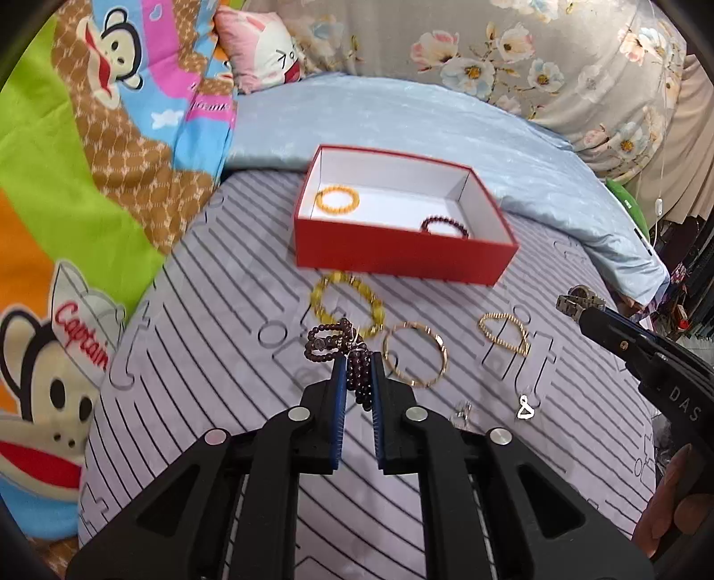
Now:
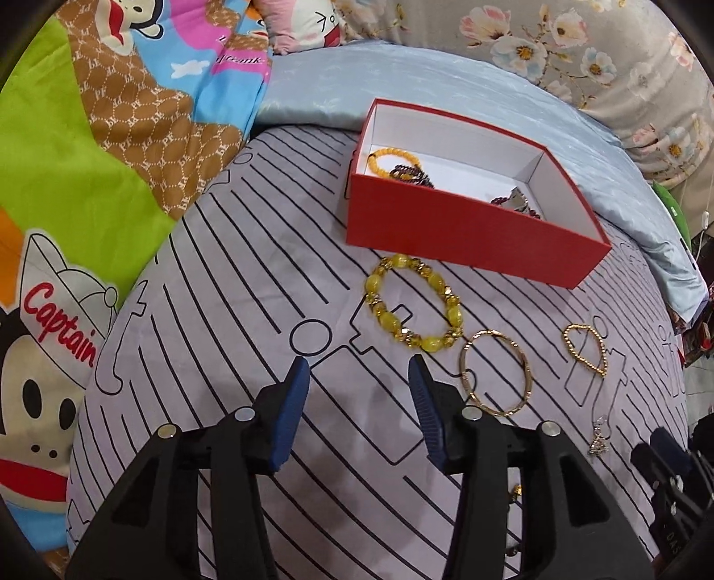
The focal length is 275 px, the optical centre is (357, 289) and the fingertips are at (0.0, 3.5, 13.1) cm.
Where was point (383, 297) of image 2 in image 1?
[324, 304]
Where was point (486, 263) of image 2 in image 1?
[409, 272]
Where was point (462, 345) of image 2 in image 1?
[385, 334]
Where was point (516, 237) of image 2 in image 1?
[433, 252]
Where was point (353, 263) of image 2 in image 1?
[302, 281]
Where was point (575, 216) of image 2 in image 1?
[492, 227]
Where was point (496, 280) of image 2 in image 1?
[417, 285]
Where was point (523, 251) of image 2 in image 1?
[440, 261]
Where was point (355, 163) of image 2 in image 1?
[297, 208]
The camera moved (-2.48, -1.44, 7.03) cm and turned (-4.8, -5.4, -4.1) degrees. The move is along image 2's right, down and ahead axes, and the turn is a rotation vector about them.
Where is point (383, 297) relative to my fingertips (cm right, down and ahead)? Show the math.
Same point in image 1: (324, 304)
Lens distortion: small
Corrected for the turn = (324, 304) rotated by (4.8, 5.4, 4.1) degrees = (350, 279)
Parallax in x = 350 − 383 = -33 px
Pixels from centre = 350 − 357 = -7 px
Depth = (focal length × move right − pixels from centre × move ahead) ÷ parallax = (275 × (-2.48) − (-7) × 7.03) ÷ (-33) = (-682 − (-49.21)) ÷ (-33) = -632.79 ÷ (-33) = 19.2 cm
Right of the camera = (x − centre x) × depth ÷ focal length = (383 − 357) × 19.2 ÷ 275 = 1.8 cm
Down from the camera = (y − centre y) × depth ÷ focal length = (297 − 289) × 19.2 ÷ 275 = 0.6 cm
Offset = (right, down, depth) − fingertips = (1.8, 0.6, 19.2) − (0.0, 3.5, 13.1) = (1.8, -2.9, 6.1) cm
Between the fingers? no
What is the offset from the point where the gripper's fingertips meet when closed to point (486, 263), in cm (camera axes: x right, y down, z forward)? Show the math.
Same point in image 1: (409, 272)
Lens distortion: too large to triangulate
Estimated depth ≈ 20.4 cm
Right of the camera ≈ 10.4 cm
Down from the camera ≈ -2.2 cm
Offset = (right, down, depth) − fingertips = (10.4, -2.2, 20.4) − (0.0, 3.5, 13.1) = (10.4, -5.7, 7.3) cm
Between the fingers? no
